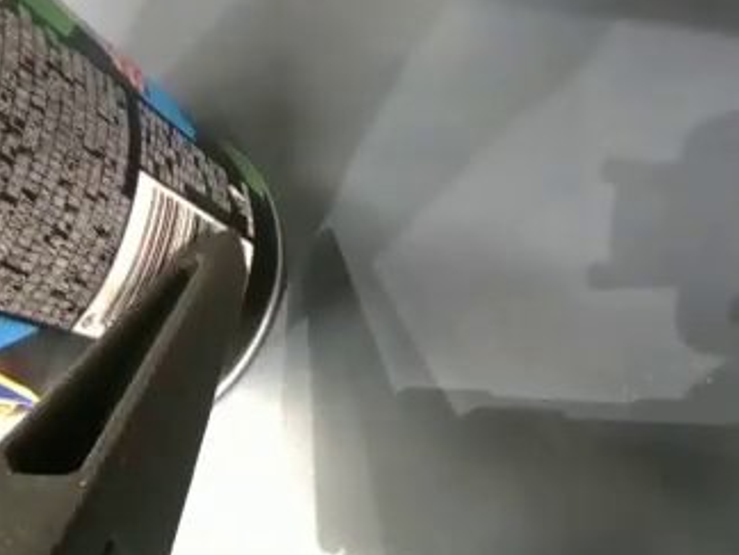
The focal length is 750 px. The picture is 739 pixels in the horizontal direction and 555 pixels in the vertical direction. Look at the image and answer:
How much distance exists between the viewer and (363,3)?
0.545 ft

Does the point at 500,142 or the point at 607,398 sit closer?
the point at 607,398

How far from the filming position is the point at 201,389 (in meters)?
0.108

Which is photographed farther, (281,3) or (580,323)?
(281,3)

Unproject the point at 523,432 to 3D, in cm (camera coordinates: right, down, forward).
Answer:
(2.7, 2.7, 12.8)

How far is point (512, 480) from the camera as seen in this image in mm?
126

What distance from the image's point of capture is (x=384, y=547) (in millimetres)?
129

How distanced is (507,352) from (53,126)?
0.259 ft

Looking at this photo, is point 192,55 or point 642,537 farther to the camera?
point 192,55

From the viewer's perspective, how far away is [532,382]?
130mm

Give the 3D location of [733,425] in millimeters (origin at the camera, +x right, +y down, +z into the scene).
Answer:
(60, 25, 118)

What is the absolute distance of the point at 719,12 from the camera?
5.55 inches

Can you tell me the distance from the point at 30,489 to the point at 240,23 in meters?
0.127

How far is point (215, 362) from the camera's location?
11.5 centimetres

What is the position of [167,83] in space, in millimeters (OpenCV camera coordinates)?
(-46, -45, 181)

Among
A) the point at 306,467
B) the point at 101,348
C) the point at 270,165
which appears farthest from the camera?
the point at 270,165

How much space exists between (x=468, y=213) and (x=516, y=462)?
0.156ft

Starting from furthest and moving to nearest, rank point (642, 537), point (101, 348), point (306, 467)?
point (306, 467) → point (642, 537) → point (101, 348)

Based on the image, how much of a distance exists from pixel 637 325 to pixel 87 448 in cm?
8.8

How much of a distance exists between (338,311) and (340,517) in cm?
3.8

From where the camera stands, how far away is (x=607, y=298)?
0.130 meters

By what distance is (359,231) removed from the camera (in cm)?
14.9

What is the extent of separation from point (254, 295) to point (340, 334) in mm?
20
